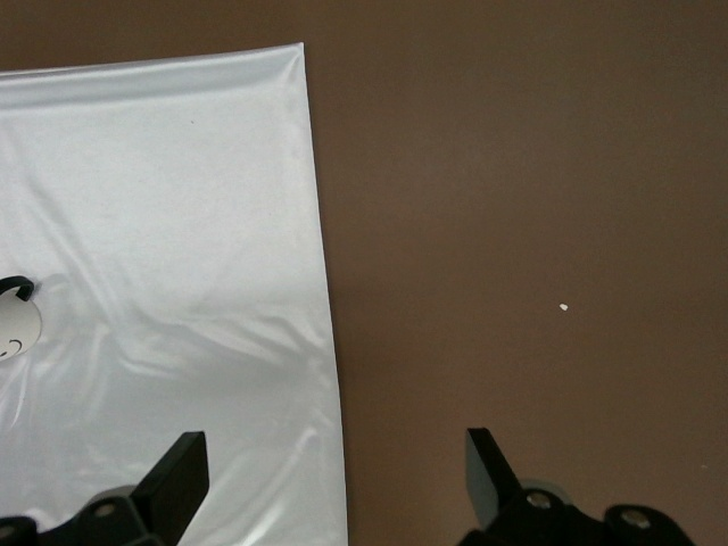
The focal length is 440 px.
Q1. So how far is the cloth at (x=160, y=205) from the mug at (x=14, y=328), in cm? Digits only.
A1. 23.8

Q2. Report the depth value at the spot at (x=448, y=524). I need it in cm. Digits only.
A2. 60.4

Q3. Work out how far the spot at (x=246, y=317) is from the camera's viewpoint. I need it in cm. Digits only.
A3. 57.6

